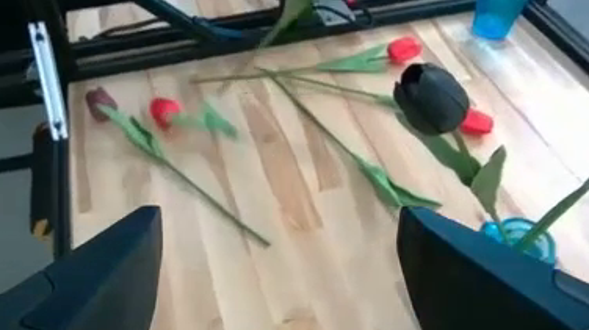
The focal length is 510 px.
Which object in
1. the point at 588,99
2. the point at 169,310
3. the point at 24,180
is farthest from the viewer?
the point at 24,180

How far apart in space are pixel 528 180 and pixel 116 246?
633 millimetres

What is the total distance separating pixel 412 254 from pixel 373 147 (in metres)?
0.563

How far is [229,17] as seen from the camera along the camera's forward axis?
807mm

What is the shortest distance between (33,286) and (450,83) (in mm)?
250

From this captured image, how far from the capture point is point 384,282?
539mm

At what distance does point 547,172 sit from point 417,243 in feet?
2.004

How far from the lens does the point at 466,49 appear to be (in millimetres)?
798

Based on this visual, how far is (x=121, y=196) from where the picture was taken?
599mm

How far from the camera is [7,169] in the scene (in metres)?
1.757

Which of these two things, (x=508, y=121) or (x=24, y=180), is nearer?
(x=508, y=121)

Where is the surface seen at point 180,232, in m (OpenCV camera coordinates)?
(-0.129, 0.076, 0.569)

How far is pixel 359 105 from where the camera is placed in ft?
2.331

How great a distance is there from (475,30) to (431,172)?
1.034ft

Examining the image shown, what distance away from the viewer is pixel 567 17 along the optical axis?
237.8cm

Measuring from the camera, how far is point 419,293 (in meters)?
0.101

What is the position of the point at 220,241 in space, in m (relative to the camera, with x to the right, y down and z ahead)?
(-0.084, 0.085, 0.563)

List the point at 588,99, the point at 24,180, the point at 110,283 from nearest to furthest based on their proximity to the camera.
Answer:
the point at 110,283
the point at 588,99
the point at 24,180

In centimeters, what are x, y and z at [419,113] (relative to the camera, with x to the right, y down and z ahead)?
(6.6, -2.8, 27.9)

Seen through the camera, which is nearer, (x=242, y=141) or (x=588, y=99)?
(x=242, y=141)

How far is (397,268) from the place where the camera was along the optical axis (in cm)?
55.1

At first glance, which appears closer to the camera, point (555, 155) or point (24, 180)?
point (555, 155)

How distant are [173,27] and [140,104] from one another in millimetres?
149
